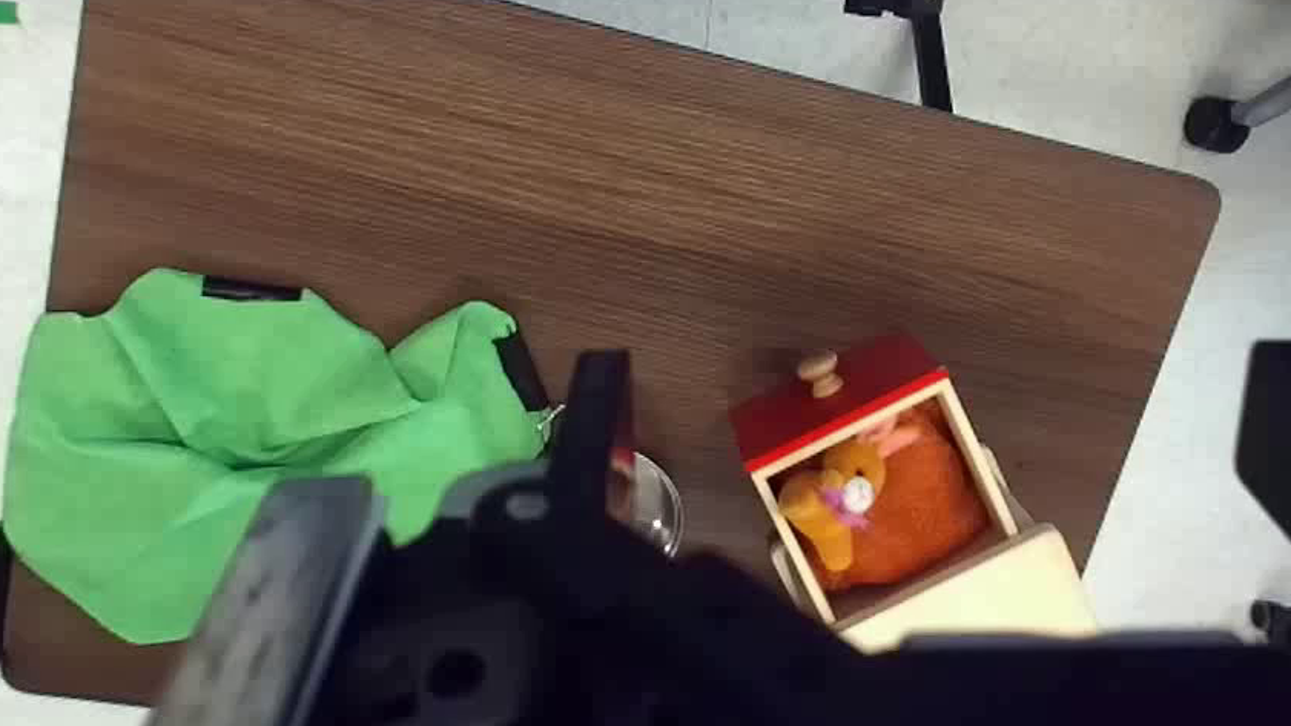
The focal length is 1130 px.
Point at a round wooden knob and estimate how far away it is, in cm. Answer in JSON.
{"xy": [818, 367], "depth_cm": 63.8}
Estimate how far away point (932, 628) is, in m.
0.542
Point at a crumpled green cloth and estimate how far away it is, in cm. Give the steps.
Position in the image: (231, 445)
Endpoints: (2, 525), (497, 308)
Apparent span = sqrt((497 - 2)**2 + (525 - 308)**2) = 540 px
True span ~ 29.4 cm
Distance = focal length * true span / apparent span = 1130 * 29.4 / 540 = 61.5 cm
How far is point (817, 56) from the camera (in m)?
1.249
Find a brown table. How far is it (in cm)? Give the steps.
Position in the image: (568, 186)
Endpoints: (66, 144), (1137, 417)
Apparent span = sqrt((1137 - 66)**2 + (417 - 144)**2) = 1105 px
True span ~ 62.0 cm
Distance = focal length * true span / apparent span = 1130 * 62.0 / 1105 = 63.4 cm
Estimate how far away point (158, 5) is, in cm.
56.3
